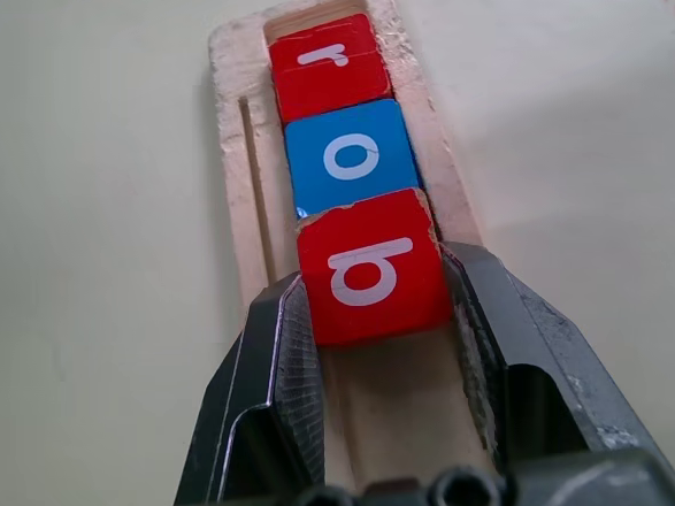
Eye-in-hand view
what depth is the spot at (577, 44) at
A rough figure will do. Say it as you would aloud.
thirteen centimetres
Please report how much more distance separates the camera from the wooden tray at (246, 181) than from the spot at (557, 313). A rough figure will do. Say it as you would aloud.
six centimetres
